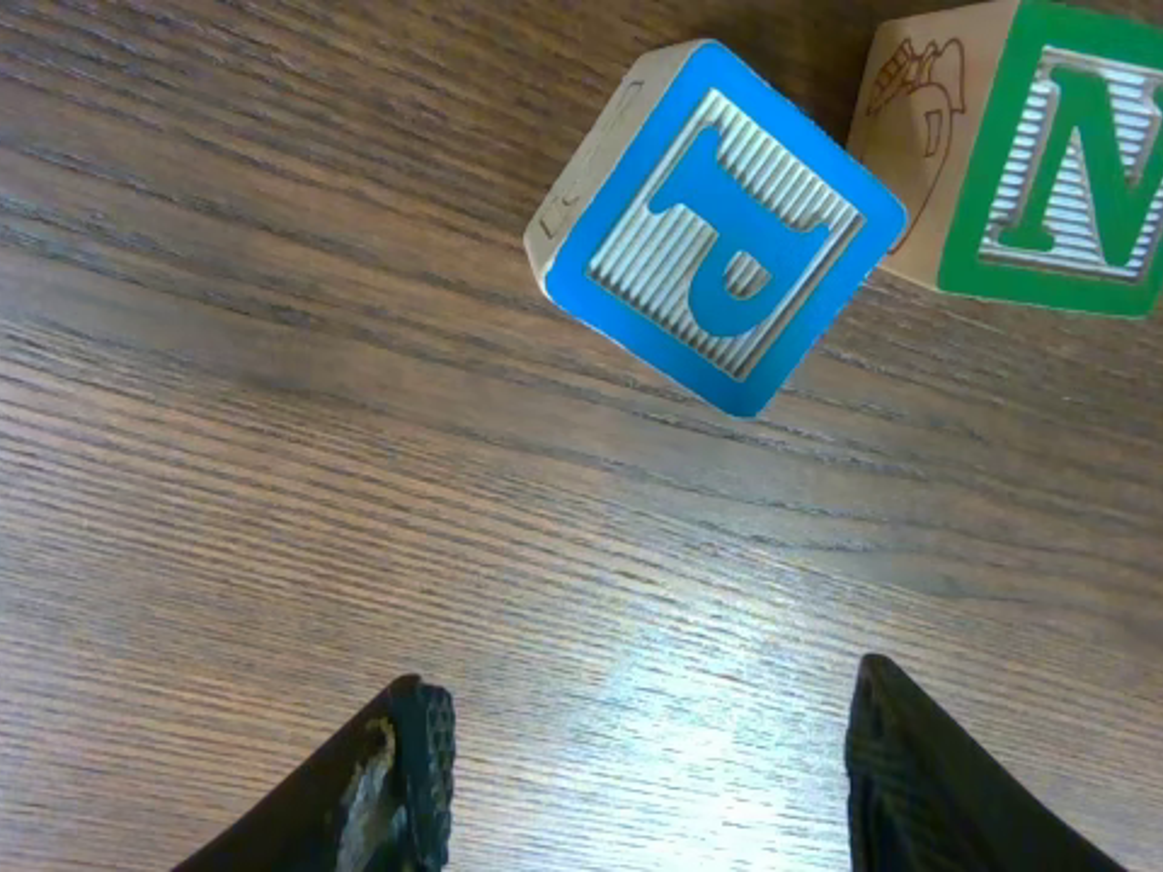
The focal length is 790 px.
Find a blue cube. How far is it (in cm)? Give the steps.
Position in the image: (713, 228)
Endpoints: (618, 342), (797, 110)
Size in the image = sqrt((797 - 618)^2 + (342 - 110)^2) = 293 px
True size ≈ 2.9 cm
Depth = focal length * true size / size in the image = 790 * 2.9 / 293 = 7.8 cm
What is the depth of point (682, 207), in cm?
8.0
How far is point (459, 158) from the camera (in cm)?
10.3
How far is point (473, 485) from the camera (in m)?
0.122
